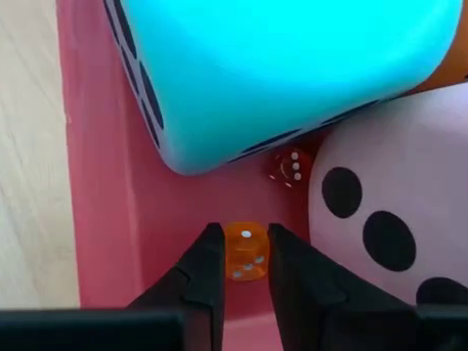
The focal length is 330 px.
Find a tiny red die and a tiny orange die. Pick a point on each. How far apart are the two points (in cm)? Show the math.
Tiny red die: at (289, 168), depth ≈ 14.6 cm
Tiny orange die: at (246, 252), depth ≈ 10.5 cm
Gap across the image ≈ 3.6 cm
Depth gap = 14.6 − 10.5 = 4.1 cm
Distance = √(gap across the image² + depth gap²) = √(3.6² + 4.1²) = 5.5 cm
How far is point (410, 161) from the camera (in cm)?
8.6
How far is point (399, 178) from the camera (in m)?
0.09
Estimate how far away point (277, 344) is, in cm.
14.1
